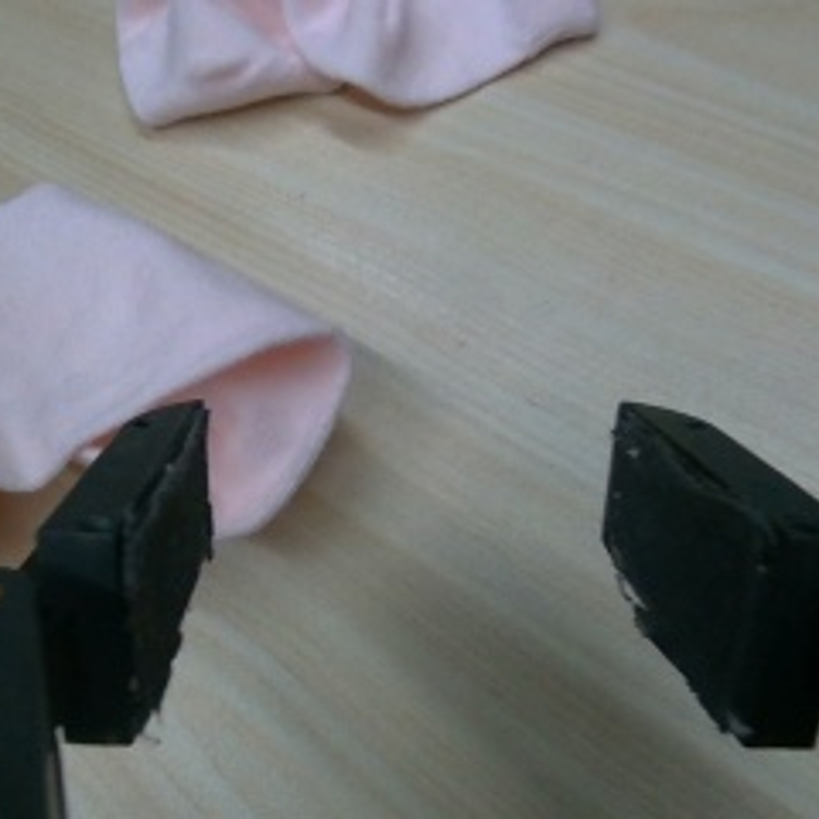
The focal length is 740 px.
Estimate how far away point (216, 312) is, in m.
0.14
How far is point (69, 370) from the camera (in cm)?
14.1
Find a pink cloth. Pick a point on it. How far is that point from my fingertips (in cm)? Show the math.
Where the fingertips would meet: at (402, 452), depth ~ 11.2 cm
Pink cloth: at (216, 56), depth ~ 17.6 cm
Forward = object depth - fingertip depth = 17.6 - 11.2 = 6.4 cm
Right of the fingertips ~ -3.9 cm
Down from the fingertips ~ -9.0 cm
Distance = sqrt(forward**2 + right**2 + down**2) = sqrt(6.4**2 + (-3.9)**2 + (-9.0)**2) = 11.7 cm
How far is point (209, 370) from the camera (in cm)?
12.8
